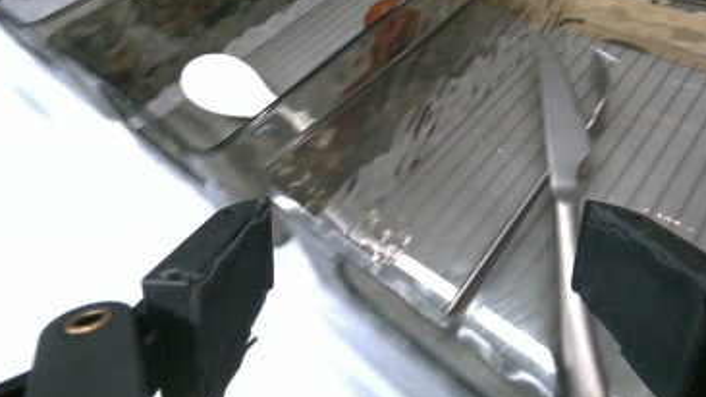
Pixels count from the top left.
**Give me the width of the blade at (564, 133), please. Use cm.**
I'd say 2.1 cm.

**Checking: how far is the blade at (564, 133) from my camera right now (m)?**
I'd say 0.233 m.

